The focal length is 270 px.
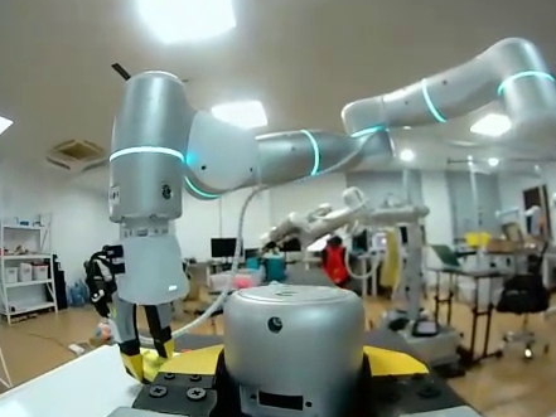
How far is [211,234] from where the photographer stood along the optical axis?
207.31 inches

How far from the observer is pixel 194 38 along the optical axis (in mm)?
1811

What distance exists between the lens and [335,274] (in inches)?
156.40

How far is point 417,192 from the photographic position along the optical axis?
505.0cm

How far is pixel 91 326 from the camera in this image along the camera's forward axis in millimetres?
2690

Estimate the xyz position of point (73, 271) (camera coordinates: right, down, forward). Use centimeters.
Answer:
(-409.9, 110.2, 406.1)

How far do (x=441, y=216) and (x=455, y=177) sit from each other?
2.977 ft

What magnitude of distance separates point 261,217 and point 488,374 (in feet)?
15.036

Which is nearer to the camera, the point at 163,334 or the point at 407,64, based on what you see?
the point at 163,334

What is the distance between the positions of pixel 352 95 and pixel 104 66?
264.8 cm

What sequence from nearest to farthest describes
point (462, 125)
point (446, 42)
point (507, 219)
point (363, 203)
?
point (363, 203) < point (446, 42) < point (462, 125) < point (507, 219)

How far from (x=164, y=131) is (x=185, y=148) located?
0.037 metres

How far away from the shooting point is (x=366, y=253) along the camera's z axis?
186.76 inches

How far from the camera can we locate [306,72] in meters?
2.425

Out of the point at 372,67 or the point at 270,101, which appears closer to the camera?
the point at 372,67

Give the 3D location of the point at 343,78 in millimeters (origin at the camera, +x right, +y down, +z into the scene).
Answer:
(656, -1382, 2517)

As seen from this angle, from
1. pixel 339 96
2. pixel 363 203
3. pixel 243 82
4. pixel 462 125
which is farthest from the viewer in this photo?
pixel 462 125

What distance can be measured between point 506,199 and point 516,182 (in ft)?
1.540

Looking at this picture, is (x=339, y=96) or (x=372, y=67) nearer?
(x=372, y=67)

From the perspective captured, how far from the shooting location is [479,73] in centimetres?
32.0

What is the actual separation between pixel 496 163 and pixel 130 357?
5918mm

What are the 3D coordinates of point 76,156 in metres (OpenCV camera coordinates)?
(-3.390, -0.961, 3.492)

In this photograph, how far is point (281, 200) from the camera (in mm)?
5291
